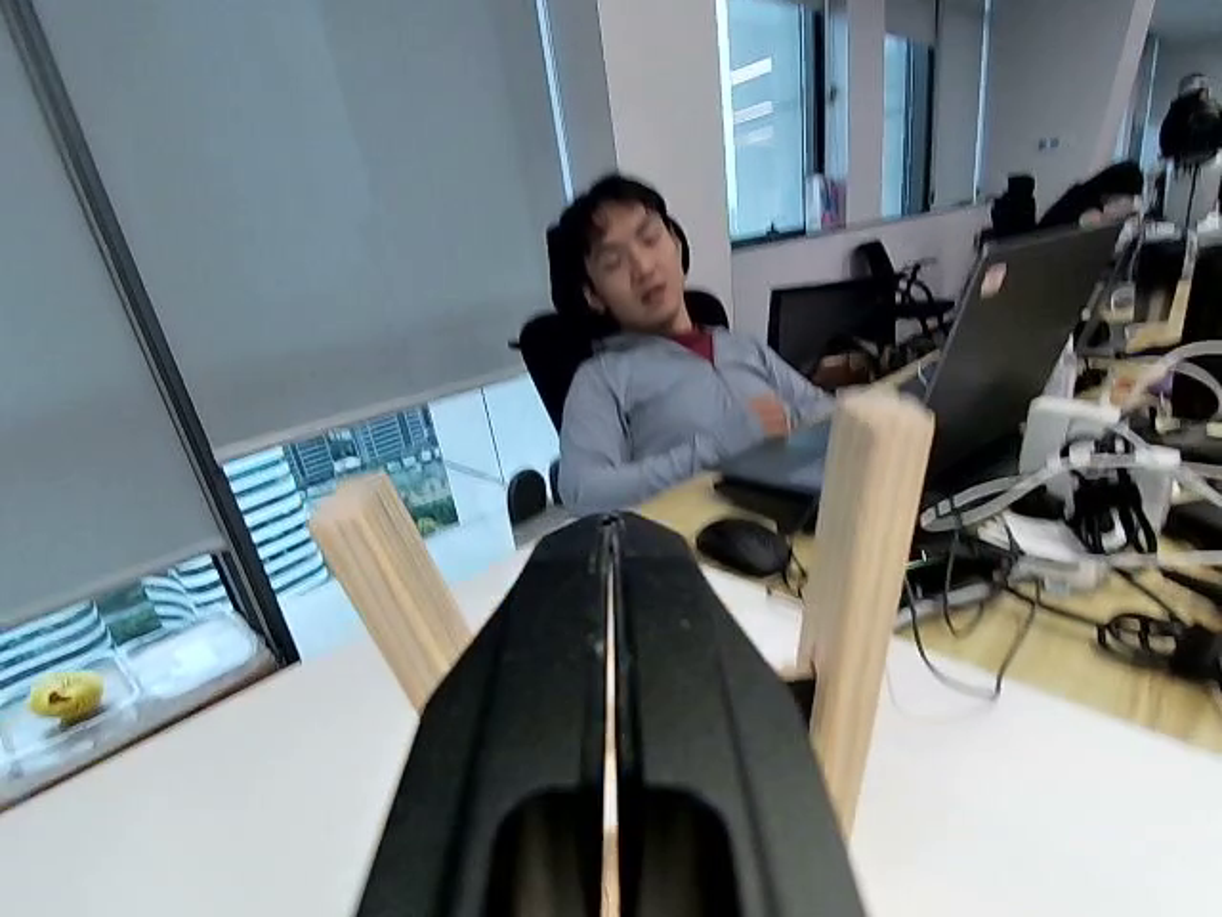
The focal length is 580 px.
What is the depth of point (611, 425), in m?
1.005
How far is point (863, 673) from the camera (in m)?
0.113
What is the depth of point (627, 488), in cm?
92.3
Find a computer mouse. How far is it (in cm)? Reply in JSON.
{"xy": [745, 545], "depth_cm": 58.9}
